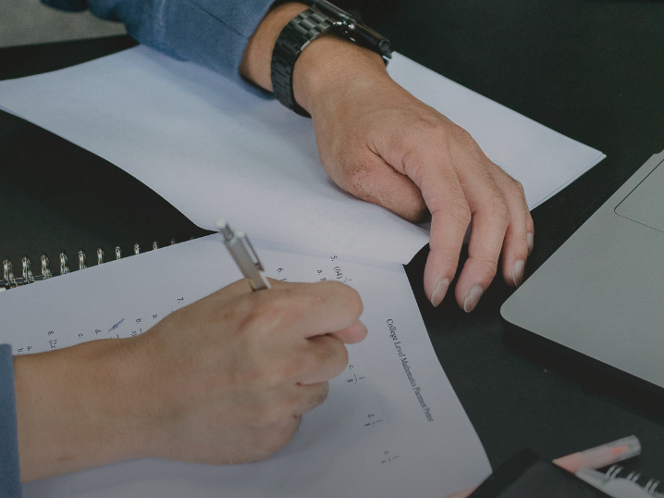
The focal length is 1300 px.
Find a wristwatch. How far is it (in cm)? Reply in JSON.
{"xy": [307, 35], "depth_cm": 73.2}
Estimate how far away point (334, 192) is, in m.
0.68
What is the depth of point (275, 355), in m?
0.53
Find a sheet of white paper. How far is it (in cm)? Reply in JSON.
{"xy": [263, 146], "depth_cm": 70.8}
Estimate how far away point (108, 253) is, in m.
0.65
